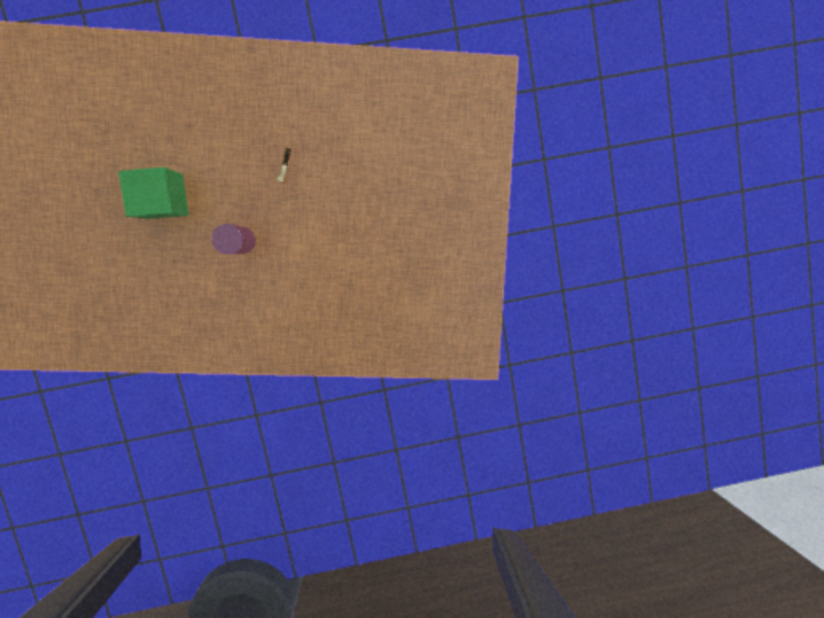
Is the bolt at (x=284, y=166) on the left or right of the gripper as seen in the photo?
left
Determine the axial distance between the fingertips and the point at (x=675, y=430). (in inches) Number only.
12.1
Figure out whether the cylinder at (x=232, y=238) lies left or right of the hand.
left
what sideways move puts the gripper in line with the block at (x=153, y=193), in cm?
15.9 left
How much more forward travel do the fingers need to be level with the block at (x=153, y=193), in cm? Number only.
26.4
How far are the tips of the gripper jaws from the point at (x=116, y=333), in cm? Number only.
36.6
